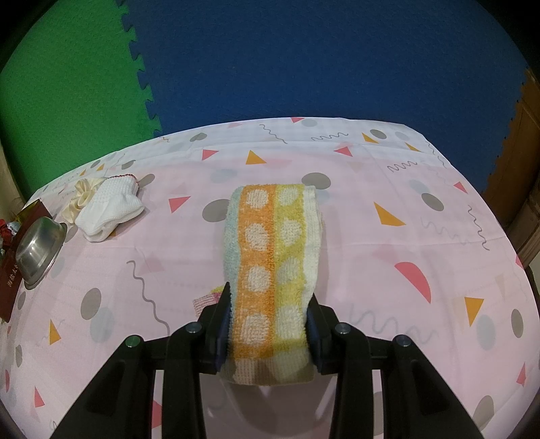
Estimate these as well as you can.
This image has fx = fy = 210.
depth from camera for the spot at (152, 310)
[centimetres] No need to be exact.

About 12 centimetres.

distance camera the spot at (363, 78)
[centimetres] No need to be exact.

Close to 27 centimetres.

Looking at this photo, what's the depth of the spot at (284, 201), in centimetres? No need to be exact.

Depth: 12 centimetres.

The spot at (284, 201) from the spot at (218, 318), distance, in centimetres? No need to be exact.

Straight line: 8 centimetres.

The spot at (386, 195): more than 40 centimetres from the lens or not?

nope

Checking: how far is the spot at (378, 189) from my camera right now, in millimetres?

Its depth is about 193 millimetres.

